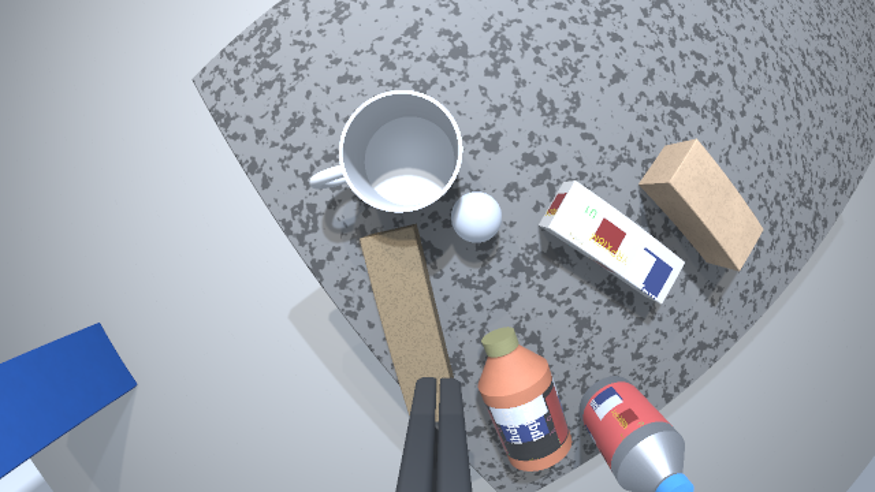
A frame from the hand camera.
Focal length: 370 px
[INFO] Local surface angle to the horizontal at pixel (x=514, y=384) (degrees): 37
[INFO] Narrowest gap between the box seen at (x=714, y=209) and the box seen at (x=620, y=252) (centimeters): 3
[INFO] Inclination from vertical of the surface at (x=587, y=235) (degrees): 90
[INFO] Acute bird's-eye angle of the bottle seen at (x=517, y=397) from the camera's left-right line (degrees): 68
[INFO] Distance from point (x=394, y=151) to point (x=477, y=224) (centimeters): 10
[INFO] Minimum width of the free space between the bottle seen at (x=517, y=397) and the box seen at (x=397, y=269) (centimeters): 2
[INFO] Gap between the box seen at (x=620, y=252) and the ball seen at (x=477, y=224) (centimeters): 4
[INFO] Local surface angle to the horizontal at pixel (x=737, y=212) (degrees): 0
